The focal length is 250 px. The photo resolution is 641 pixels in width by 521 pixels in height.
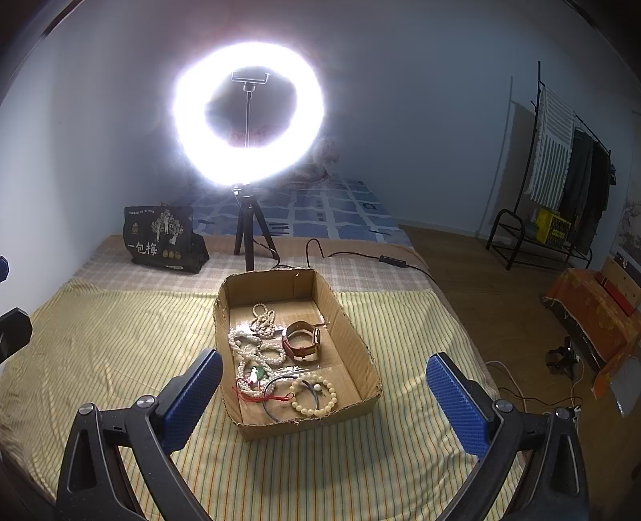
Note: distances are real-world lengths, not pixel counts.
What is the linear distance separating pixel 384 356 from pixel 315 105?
1.433 feet

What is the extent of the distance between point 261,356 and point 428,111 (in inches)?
72.96

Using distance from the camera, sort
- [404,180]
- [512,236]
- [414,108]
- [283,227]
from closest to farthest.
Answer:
[283,227] → [414,108] → [404,180] → [512,236]

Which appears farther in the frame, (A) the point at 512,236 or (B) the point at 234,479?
(A) the point at 512,236

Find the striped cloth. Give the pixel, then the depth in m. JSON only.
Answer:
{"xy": [120, 341], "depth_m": 0.310}

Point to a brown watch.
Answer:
(303, 341)

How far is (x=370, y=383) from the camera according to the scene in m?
0.276

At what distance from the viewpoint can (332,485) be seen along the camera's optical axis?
0.197 meters

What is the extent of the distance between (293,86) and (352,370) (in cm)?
46.8

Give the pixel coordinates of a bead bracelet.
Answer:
(315, 395)

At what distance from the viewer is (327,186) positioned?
133.1 cm

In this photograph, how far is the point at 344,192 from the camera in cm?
125.5

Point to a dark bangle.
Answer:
[277, 395]

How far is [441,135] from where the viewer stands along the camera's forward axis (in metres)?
1.447

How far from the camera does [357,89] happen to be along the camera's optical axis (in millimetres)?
1277

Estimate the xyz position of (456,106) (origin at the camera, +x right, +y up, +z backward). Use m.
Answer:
(0.994, 1.272, -1.294)

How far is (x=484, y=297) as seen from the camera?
1157 millimetres

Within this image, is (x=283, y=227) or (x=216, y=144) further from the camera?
(x=283, y=227)

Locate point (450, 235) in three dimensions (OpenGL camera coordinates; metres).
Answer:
(1.074, 0.361, -1.849)

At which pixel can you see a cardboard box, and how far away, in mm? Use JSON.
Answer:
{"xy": [353, 337], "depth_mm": 325}

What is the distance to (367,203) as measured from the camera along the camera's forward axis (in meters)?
1.132

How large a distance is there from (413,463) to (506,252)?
2092mm
